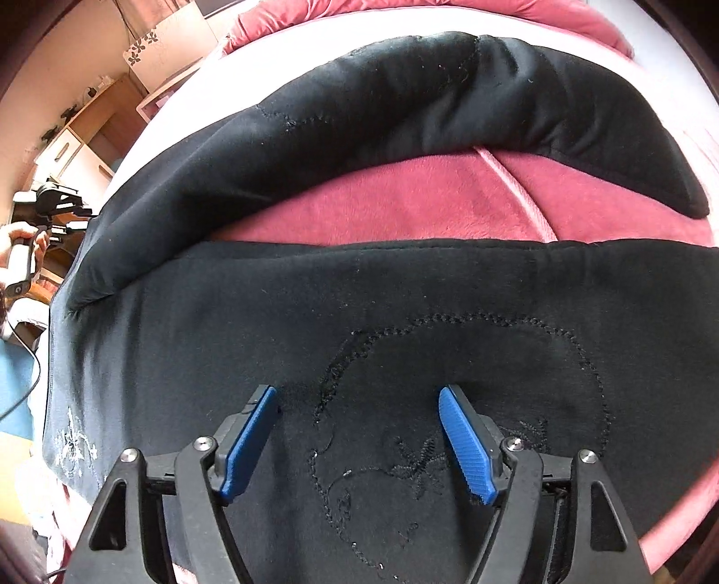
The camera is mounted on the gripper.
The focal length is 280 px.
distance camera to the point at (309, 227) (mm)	160
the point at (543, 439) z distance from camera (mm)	97
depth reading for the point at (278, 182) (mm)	160
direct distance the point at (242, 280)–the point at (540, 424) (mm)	178
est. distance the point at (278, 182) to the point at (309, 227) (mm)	40
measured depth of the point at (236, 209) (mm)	167
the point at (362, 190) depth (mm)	158
